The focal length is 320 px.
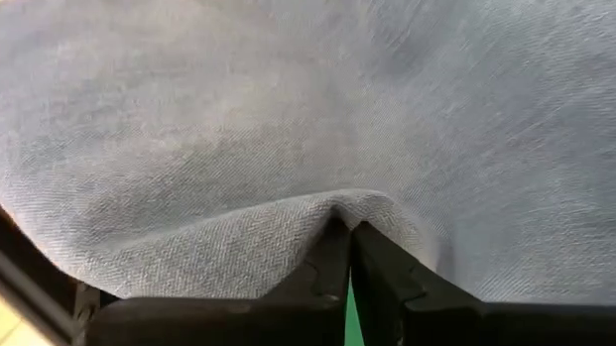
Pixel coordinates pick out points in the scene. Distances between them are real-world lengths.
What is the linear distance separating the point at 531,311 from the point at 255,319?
30mm

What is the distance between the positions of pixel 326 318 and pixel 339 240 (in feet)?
0.165

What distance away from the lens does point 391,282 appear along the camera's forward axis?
6.3 cm

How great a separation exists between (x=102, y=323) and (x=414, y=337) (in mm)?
43

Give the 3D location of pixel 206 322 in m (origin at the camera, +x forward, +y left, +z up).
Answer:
(0.035, 0.011, -0.016)

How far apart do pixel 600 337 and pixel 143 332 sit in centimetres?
5.0

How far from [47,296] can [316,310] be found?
9.35 inches

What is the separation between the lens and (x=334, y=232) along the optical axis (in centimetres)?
9.0

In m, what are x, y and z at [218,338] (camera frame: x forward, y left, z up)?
(0.036, 0.010, -0.019)

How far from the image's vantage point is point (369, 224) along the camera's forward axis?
0.097m

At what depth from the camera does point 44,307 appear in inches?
7.71

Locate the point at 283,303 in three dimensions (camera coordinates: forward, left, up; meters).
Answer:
(0.035, 0.003, -0.014)

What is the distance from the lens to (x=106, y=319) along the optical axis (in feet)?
0.116

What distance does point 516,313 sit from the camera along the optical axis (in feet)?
0.110

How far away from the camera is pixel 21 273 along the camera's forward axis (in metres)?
0.197

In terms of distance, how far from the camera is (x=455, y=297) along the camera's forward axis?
0.056 metres

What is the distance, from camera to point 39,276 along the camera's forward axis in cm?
19.7

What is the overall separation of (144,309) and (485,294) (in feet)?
0.474
